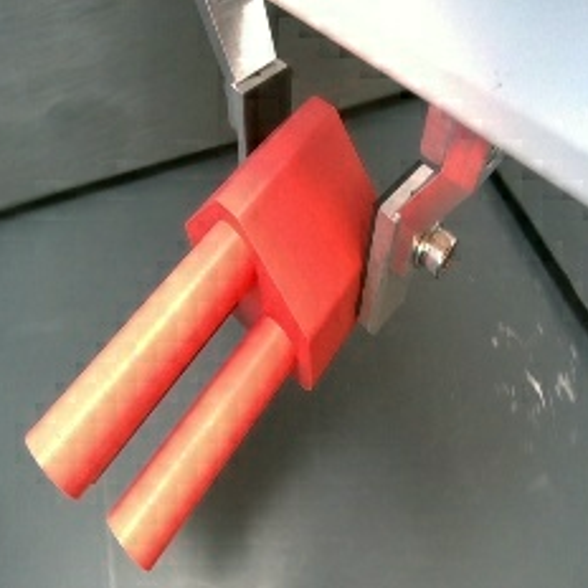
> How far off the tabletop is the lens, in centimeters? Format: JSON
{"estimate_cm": 18.0}
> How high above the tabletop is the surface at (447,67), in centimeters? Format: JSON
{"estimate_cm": 14.1}
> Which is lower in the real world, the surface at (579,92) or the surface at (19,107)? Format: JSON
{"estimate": "surface at (19,107)"}
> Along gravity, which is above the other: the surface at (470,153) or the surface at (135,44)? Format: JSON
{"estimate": "surface at (470,153)"}
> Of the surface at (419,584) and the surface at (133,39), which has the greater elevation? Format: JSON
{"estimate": "surface at (133,39)"}
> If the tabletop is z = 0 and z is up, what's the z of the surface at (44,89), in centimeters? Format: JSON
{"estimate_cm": 4.1}
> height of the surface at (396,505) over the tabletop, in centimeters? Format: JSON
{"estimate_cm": 0.0}
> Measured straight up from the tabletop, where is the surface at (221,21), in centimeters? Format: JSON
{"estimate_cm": 10.7}
